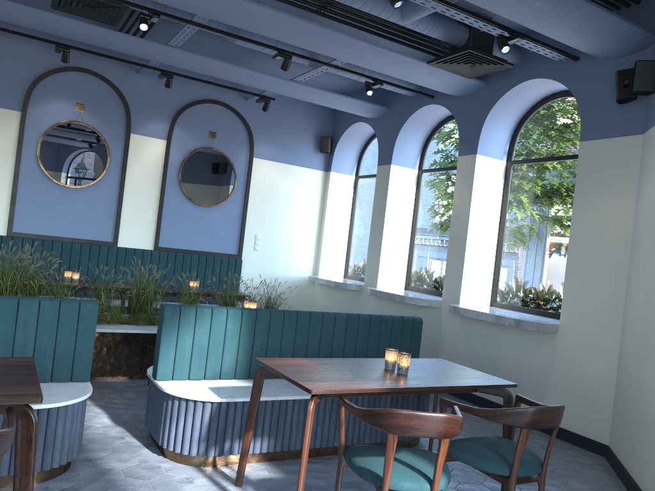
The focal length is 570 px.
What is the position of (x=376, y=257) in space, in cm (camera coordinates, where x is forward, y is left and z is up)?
(775, -67, -17)

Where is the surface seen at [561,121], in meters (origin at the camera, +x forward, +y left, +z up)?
(5.98, -2.47, 1.31)

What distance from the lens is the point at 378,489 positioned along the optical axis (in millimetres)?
2553

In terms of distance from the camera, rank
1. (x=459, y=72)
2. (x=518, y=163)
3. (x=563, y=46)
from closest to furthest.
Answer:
(x=563, y=46)
(x=459, y=72)
(x=518, y=163)

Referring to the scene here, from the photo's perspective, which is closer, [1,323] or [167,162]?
[1,323]

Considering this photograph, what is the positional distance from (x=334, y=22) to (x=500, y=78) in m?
1.90

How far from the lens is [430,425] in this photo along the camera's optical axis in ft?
7.97

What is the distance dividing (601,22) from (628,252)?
1.84 meters

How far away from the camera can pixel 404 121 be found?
296 inches

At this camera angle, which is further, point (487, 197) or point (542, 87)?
point (487, 197)

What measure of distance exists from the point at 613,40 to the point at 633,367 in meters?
2.61

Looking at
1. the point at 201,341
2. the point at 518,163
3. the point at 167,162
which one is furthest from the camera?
the point at 167,162

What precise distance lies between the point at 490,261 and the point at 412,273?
1.51 m

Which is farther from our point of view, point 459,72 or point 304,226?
point 304,226

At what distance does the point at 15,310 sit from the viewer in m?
3.28

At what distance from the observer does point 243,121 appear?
8377mm

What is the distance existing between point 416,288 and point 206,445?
4.68 meters

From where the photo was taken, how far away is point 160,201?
308 inches

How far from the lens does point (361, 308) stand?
26.0 feet

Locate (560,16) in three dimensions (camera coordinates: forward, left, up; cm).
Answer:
(429, -176, 173)

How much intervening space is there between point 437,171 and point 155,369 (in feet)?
16.3

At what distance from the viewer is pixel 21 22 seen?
580 cm

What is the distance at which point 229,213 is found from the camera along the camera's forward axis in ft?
27.5
